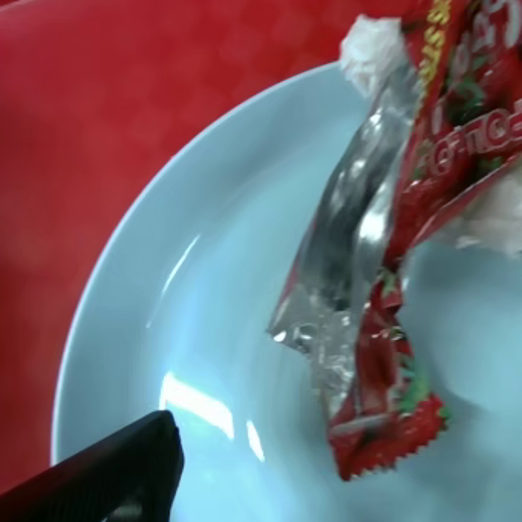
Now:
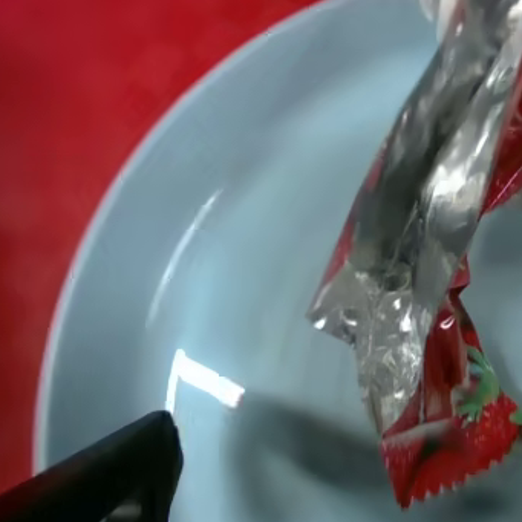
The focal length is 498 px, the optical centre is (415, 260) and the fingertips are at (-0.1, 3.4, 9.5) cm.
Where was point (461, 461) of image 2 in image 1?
[394, 446]
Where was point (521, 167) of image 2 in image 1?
[438, 210]
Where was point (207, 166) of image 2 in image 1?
[189, 215]
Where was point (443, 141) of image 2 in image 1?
[373, 193]
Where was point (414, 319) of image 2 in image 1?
[350, 334]
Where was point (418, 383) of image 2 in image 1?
[352, 382]
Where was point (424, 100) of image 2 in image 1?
[359, 161]
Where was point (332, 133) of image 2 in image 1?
[289, 189]
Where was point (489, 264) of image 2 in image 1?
[424, 289]
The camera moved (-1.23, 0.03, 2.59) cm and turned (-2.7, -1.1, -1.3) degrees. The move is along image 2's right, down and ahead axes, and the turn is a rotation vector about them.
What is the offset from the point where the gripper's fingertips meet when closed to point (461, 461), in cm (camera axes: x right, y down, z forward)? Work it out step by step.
In image 1: (394, 446)
Lens distortion: small
With the camera's turn undone = (394, 446) rotated by (2.7, 1.1, 1.3) degrees = (400, 419)
Shift in x = 400 - 461 = -61 px
Pixels from centre = 400 - 415 = -15 px
Depth = (focal length × move right - pixels from centre × move ahead) / shift = (498 × (-1.23) - (-15) × 2.59) / (-61) = (-612.54 - (-38.85)) / (-61) = -573.69 / (-61) = 9.4 cm
Right of the camera = (x - centre x) × depth / focal length = (461 - 415) × 9.4 / 498 = 0.9 cm
Down from the camera = (y - centre y) × depth / focal length = (461 - 260) × 9.4 / 498 = 3.8 cm
Offset = (right, down, depth) - fingertips = (0.9, 3.8, 9.4) - (-0.1, 3.4, 9.5) = (1.0, 0.4, -0.1) cm
Between the fingers? yes
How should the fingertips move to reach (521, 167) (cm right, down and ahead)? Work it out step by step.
In image 1: (438, 210)
Lens distortion: small
With the camera's turn undone = (438, 210) rotated by (2.7, 1.1, 1.3) degrees = (449, 187)
Shift in x = 449 - 521 = -72 px
Pixels from centre = 449 - 415 = 34 px
Depth = (focal length × move right - pixels from centre × move ahead) / shift = (498 × (-1.23) - 34 × 2.59) / (-72) = (-612.54 - 88.06) / (-72) = -700.6 / (-72) = 9.7 cm
Right of the camera = (x - centre x) × depth / focal length = (521 - 415) × 9.7 / 498 = 2.1 cm
Down from the camera = (y - centre y) × depth / focal length = (167 - 260) × 9.7 / 498 = -1.8 cm
Offset = (right, down, depth) - fingertips = (2.1, -1.8, 9.7) - (-0.1, 3.4, 9.5) = (2.2, -5.2, 0.2) cm
Between the fingers? no
